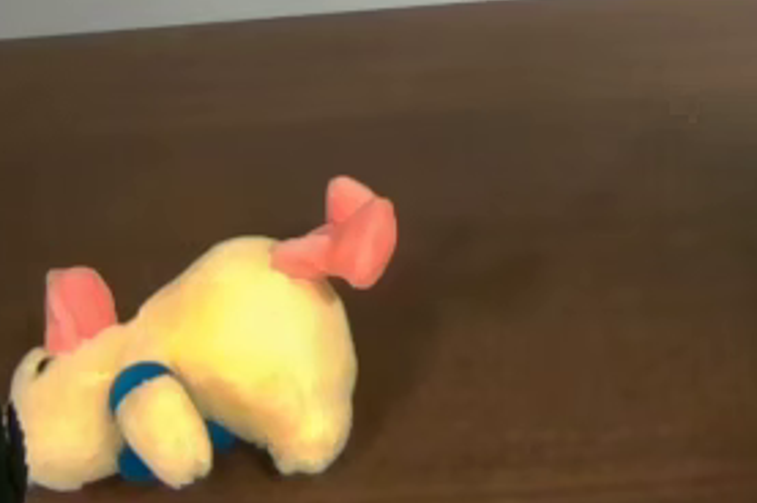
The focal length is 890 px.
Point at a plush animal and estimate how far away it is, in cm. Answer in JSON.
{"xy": [228, 367], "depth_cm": 28.3}
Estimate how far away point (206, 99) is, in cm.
53.9
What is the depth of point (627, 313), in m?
0.34
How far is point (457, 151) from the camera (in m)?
0.46
